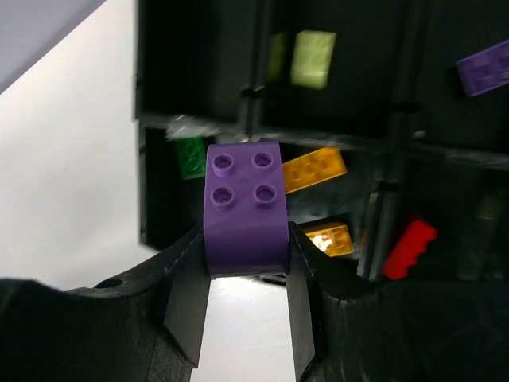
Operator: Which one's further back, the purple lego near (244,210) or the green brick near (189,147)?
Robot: green brick
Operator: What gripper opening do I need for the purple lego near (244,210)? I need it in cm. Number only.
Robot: 3.2
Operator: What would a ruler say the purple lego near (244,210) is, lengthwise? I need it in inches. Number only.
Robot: 2.2
